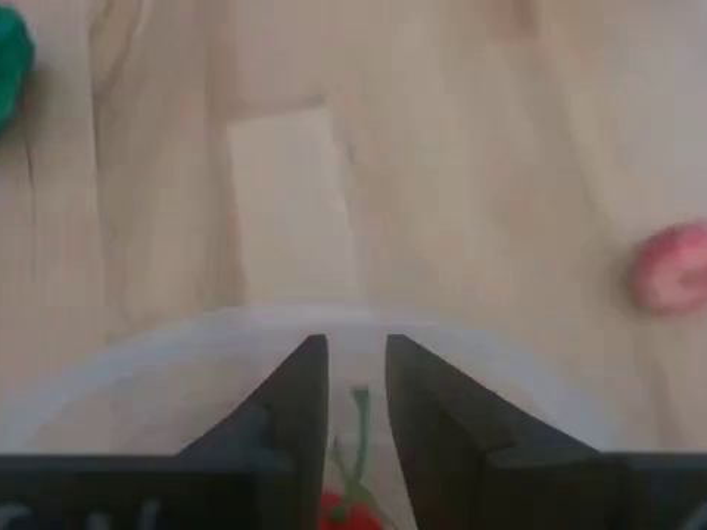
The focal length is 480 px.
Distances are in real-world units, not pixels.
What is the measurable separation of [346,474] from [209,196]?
0.363 feet

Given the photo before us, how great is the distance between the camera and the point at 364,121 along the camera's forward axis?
190mm

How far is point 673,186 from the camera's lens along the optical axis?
18.9cm

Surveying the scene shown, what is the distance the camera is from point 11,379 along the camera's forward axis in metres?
0.159

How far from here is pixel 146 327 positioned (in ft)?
0.545

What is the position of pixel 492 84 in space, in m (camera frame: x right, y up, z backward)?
(0.056, 0.073, -0.197)

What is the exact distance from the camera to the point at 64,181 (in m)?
0.177

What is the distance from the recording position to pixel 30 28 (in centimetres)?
19.5

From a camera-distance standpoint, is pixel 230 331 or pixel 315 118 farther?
pixel 315 118

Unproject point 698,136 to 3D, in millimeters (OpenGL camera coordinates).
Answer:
(133, 50, -195)

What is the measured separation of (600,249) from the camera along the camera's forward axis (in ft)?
0.591

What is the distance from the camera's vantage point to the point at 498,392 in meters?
0.164

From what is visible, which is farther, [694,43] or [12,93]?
[694,43]

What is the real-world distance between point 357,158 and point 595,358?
0.364 feet

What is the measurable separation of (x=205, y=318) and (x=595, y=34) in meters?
0.195

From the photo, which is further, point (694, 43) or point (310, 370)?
point (694, 43)

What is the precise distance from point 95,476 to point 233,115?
175 mm

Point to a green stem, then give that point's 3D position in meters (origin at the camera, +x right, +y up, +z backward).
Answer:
(361,436), at (0.002, -0.056, -0.157)
